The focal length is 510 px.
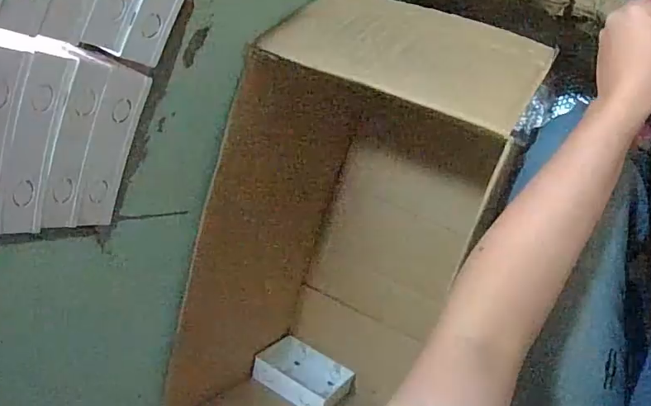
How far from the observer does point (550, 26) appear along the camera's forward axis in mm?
536

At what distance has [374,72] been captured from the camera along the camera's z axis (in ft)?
1.474

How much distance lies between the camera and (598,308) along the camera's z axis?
0.378 metres

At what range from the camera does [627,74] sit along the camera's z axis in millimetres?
327

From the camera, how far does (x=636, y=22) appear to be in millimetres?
334

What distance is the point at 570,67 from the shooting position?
0.507 meters

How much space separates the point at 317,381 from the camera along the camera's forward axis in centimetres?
81.1

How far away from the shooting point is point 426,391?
0.291m

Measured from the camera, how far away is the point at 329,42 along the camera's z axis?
48.5 centimetres
